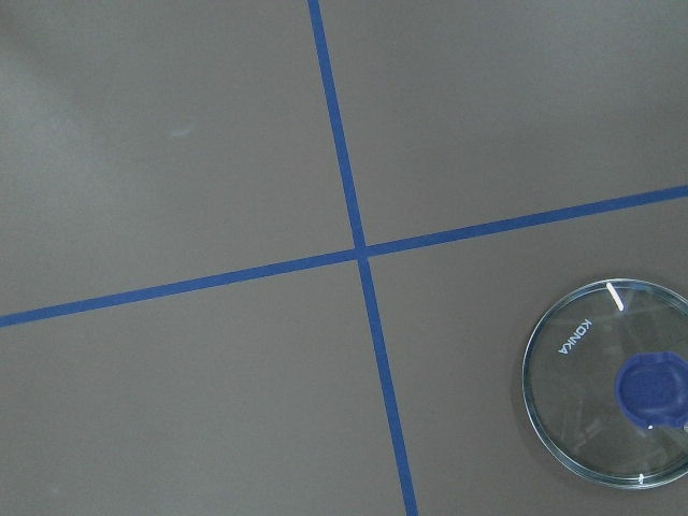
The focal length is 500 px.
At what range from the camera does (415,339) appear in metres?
0.45

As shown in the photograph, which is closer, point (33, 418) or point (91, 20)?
point (33, 418)

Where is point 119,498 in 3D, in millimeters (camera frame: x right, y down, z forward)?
(-200, 213, 445)

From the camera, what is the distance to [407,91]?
0.47 metres

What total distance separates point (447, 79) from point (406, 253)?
0.17m

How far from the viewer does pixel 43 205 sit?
473 millimetres

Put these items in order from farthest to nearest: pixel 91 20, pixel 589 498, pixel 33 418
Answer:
pixel 91 20 > pixel 33 418 > pixel 589 498

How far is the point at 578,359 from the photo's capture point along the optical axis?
0.43 meters

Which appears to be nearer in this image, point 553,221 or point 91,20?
point 553,221

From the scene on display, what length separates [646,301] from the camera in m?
0.43

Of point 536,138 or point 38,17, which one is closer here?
point 536,138

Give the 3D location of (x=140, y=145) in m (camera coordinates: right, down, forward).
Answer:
(-0.193, -0.109, 0.474)

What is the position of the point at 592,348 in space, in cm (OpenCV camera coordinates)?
(21.6, 7.7, 43.2)

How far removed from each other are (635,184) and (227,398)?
0.41 meters

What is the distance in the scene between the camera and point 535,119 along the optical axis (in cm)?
45.8

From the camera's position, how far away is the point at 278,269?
1.499 ft

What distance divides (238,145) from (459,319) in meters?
0.26

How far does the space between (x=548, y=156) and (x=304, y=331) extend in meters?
0.27

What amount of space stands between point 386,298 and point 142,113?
291 millimetres

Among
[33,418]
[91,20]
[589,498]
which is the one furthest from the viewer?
[91,20]

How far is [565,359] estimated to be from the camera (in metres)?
0.43

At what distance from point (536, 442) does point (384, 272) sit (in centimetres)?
19.8

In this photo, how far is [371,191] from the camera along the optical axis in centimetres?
45.9
